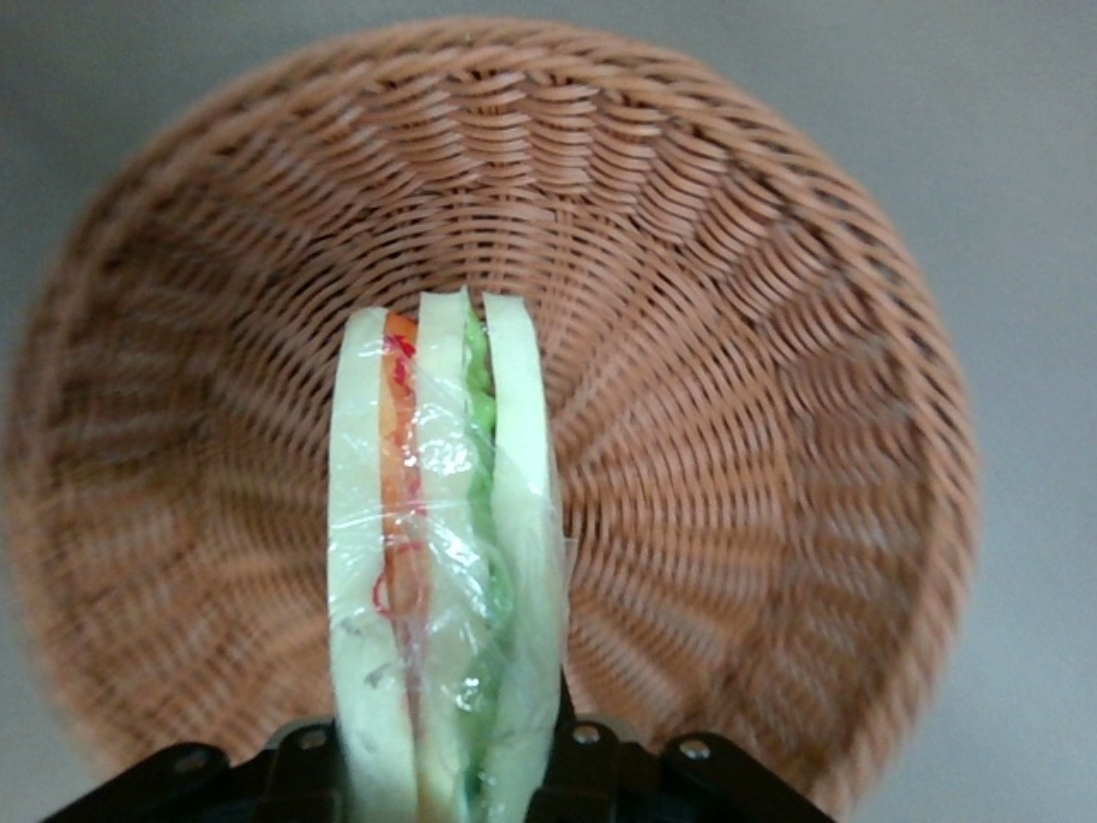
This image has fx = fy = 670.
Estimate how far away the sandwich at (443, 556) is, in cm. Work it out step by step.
Actual span ~ 4.4 cm
Opposite edges: (328, 556), (563, 556)
Apparent span = 563 - 328 = 235 px
Depth = focal length * actual span / apparent span = 670 * 4.4 / 235 = 12.5 cm
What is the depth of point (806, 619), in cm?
23.0
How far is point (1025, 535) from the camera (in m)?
0.256
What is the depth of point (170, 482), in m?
0.230
